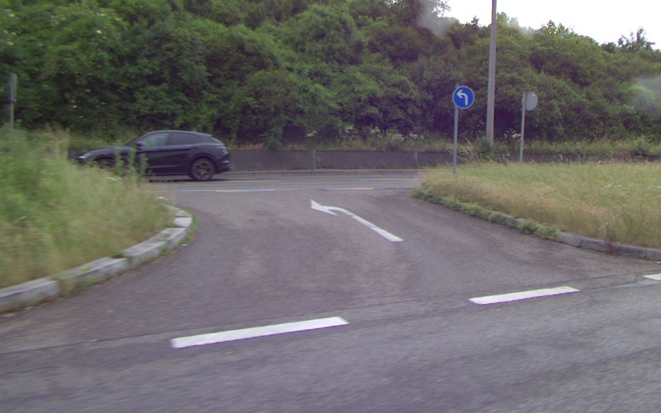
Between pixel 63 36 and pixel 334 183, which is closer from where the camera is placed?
pixel 334 183

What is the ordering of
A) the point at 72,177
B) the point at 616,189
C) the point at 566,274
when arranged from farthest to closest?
the point at 616,189
the point at 72,177
the point at 566,274

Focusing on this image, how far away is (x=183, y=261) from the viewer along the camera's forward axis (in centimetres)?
730

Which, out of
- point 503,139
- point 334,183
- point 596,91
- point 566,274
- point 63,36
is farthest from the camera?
point 596,91

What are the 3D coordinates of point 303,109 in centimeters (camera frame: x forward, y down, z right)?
(2426, -416, -116)

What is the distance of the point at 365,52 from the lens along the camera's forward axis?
27.9 metres

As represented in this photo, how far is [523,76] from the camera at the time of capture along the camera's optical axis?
94.4 ft

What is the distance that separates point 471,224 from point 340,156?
14120mm

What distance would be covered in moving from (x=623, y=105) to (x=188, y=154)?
27.1 meters

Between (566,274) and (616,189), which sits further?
(616,189)

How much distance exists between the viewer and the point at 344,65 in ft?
85.4

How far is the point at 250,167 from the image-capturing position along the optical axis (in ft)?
72.0

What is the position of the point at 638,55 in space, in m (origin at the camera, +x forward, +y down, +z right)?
(42.90, -12.38, 26.24)

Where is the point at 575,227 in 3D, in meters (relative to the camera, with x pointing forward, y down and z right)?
(9.44, 0.38, 4.44)

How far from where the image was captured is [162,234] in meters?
8.08

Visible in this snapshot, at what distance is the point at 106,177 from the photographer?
1011 centimetres

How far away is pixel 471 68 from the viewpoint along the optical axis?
29648 mm

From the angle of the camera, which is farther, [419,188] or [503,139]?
[503,139]

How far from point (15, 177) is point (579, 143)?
89.9ft

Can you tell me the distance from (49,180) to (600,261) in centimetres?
824

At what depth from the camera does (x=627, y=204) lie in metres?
9.21

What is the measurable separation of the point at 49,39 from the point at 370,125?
44.5ft

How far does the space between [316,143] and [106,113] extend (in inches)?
327
